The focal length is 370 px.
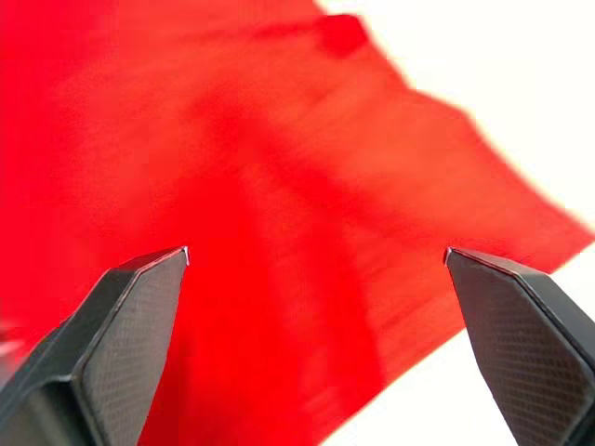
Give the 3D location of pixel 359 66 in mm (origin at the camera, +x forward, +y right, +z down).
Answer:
(235, 40, -100)

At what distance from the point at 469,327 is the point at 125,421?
8.0cm

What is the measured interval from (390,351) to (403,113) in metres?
0.137

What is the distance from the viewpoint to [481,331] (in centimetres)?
8.5

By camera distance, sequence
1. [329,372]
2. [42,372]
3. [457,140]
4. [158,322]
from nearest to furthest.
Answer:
[42,372] < [158,322] < [329,372] < [457,140]

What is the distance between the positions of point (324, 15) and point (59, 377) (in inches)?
10.67

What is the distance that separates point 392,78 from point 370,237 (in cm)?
11.4

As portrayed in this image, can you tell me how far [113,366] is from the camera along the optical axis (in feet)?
0.203

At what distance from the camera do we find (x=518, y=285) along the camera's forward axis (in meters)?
0.072

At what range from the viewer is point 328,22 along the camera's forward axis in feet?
0.833

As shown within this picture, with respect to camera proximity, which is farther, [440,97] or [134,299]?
[440,97]

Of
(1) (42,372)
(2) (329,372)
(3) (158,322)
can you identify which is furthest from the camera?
(2) (329,372)

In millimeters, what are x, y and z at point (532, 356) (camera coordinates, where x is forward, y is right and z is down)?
(66, 43, 25)

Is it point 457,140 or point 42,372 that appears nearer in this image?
point 42,372

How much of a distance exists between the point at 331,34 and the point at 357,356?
0.208 m

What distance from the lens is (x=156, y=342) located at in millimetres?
79

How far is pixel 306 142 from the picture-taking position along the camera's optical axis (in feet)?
0.675

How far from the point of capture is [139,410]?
0.230ft

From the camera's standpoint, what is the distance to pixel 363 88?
0.742 ft

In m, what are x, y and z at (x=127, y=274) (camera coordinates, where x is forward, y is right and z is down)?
(0.073, -0.034, 0.011)

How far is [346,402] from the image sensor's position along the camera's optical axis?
0.140m
